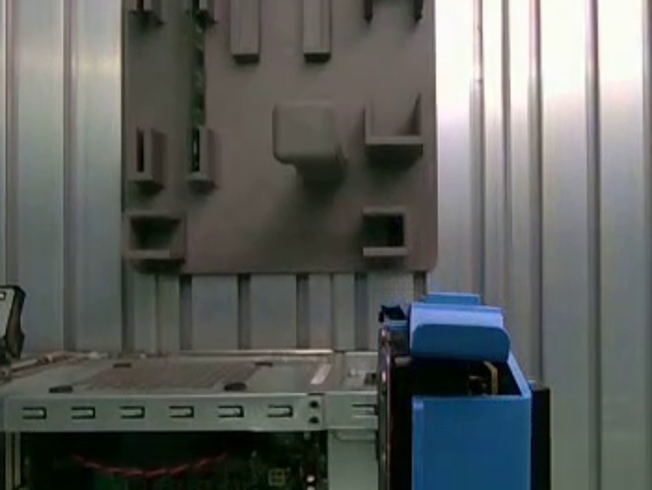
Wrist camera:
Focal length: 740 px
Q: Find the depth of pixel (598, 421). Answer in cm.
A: 48.5 cm.
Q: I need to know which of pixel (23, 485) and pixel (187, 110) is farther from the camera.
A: Pixel (187, 110).
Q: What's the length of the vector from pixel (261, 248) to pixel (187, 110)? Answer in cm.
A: 10.5 cm.
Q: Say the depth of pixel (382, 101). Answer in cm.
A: 49.8 cm.
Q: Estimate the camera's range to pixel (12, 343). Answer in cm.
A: 38.3 cm.
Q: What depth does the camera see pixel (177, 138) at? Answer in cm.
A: 50.6 cm.
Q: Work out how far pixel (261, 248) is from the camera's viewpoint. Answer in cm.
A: 50.1 cm.
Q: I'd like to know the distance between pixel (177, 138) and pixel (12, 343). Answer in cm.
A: 18.2 cm.
